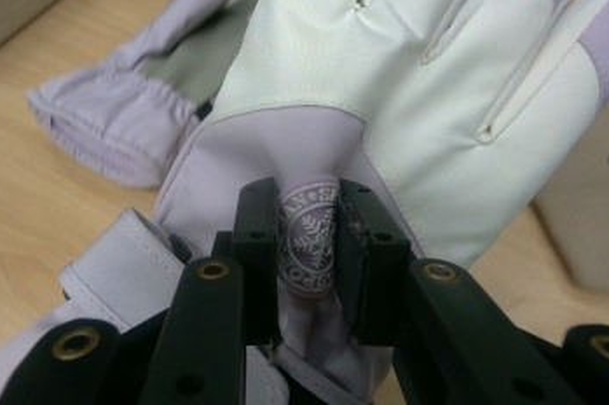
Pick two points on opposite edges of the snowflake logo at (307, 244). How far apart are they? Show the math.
Real size ≈ 2.9 cm
Edge pixels: (305, 297), (310, 184)
Size in the image = √((310 - 305)² + (297 - 184)²) = 113 px
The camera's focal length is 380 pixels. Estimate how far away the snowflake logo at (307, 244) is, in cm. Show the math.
Distance = focal length × real size / size in the image = 380 × 2.9 / 113 = 9.8 cm
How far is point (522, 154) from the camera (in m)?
0.112
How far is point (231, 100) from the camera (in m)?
0.120
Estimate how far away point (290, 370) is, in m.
0.091
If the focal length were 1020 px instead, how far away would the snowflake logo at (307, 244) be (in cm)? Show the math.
Distance = focal length × real size / size in the image = 1020 × 2.9 / 113 = 26.2 cm
